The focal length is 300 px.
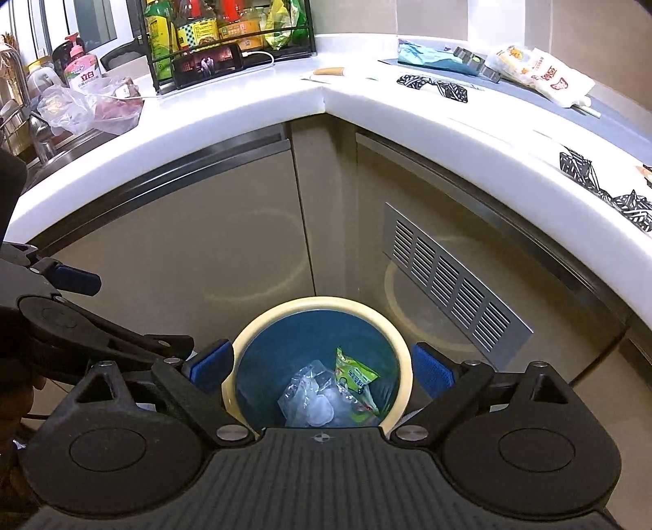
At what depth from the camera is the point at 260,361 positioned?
53.2cm

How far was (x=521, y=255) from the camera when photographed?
0.21 meters

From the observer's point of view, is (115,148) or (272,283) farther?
(272,283)

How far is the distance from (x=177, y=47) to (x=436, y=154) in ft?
2.18

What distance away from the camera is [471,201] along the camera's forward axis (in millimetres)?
234

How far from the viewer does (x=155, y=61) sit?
1.579 feet

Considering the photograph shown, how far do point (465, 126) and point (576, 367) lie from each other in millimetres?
220

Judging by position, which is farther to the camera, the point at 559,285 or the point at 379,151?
the point at 379,151

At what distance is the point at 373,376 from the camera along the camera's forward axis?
53.2 cm

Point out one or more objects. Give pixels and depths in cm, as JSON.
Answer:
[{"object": "blue wastebasket", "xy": [322, 304], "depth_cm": 53.0}, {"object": "white countertop", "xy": [228, 122], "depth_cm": 30.7}, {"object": "green snack wrapper", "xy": [353, 373], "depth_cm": 56.4}]

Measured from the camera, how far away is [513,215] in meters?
0.20

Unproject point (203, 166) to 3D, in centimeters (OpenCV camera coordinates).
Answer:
(-14.3, -12.8, 33.1)

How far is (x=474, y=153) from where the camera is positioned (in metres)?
0.19

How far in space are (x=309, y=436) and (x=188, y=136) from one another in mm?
335

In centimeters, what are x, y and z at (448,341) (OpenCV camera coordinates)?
(16.1, 8.9, 36.4)

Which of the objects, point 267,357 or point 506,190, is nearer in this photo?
point 506,190

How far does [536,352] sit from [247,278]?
41.0 cm

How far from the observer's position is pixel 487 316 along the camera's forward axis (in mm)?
276
